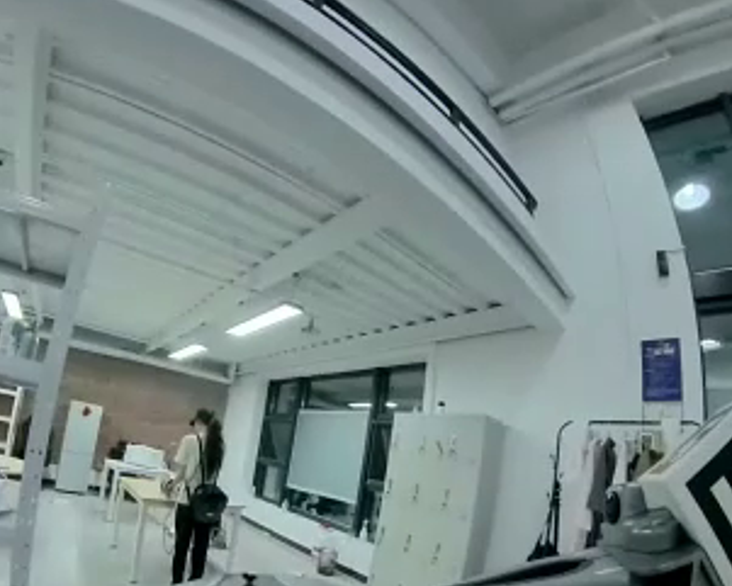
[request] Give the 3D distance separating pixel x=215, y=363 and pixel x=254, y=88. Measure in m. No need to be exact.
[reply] Approximately 4.9 m.
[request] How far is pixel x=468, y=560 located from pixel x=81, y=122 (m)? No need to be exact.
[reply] Approximately 4.0 m.
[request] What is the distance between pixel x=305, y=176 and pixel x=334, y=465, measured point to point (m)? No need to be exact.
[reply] Approximately 3.8 m.
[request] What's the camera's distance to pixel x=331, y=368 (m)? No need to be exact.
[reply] Approximately 4.9 m.
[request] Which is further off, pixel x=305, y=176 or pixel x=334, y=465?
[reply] Pixel x=334, y=465.
